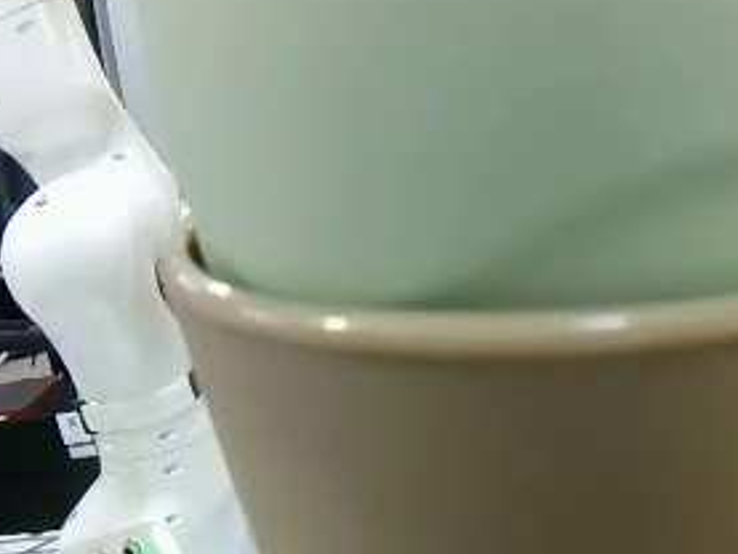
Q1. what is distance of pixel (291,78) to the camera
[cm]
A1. 6.3

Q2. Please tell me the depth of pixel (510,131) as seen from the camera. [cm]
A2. 5.9

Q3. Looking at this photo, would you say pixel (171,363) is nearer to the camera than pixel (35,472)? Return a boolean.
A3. True

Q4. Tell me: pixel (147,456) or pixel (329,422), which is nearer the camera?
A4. pixel (329,422)

